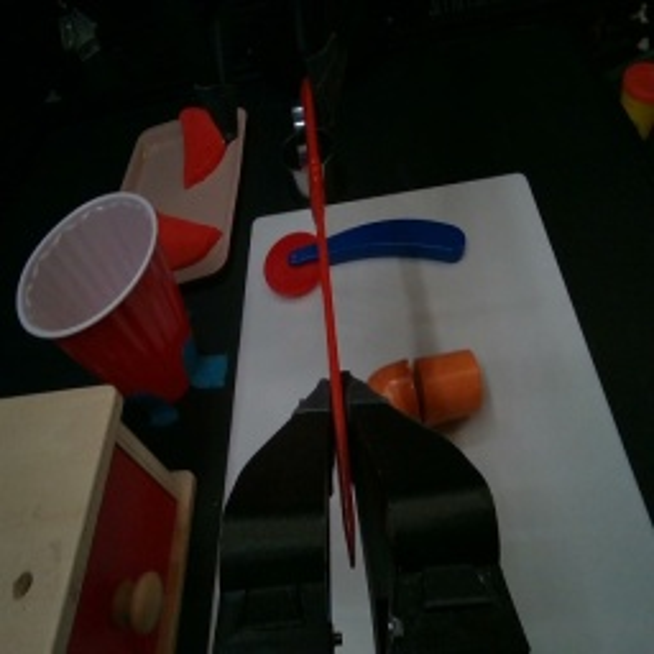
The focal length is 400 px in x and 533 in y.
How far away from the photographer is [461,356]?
29.0cm

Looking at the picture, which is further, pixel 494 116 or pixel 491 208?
pixel 494 116

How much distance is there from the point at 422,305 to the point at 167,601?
0.868ft

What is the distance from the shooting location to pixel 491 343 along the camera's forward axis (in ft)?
1.086

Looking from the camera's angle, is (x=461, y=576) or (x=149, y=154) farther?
(x=149, y=154)

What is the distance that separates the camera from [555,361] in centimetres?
31.6

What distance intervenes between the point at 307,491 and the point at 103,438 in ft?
0.568

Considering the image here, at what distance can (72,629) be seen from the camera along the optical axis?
18.7 cm

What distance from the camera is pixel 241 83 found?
0.586 metres

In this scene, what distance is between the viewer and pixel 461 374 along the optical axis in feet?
0.925

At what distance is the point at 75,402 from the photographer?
221 mm

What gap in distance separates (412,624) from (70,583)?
0.178 m

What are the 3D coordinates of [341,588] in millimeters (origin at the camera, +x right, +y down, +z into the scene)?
(14, 130, 266)

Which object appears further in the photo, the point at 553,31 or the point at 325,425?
the point at 553,31

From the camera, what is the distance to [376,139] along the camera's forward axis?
47.9 cm

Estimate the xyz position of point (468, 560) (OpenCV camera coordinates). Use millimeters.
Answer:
(27, 31, 71)

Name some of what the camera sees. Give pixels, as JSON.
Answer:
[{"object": "knife", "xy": [323, 282]}]
